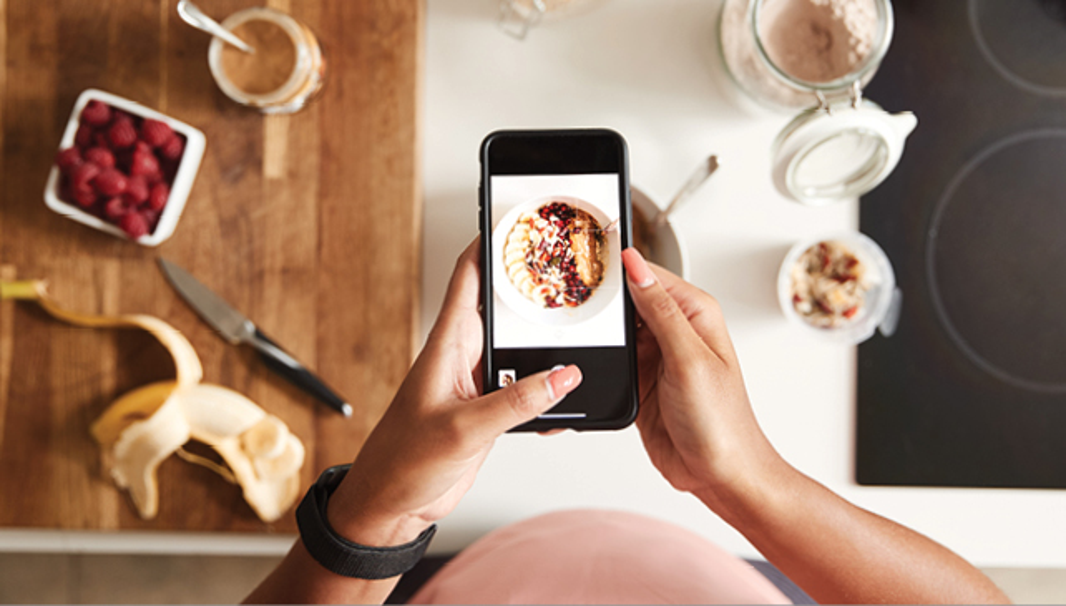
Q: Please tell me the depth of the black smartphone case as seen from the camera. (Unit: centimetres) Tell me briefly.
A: 39.6 cm.
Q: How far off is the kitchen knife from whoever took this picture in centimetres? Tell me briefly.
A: 49.2 cm, roughly.
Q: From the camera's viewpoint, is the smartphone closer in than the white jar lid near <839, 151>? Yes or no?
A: Yes.
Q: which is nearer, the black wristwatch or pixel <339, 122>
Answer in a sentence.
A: The closer one is the black wristwatch.
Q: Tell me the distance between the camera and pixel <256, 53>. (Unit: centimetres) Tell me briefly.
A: Estimated at 47.6 cm.
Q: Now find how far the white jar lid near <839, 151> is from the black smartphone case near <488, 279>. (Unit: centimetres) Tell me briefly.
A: Around 25.0 cm, point to point.
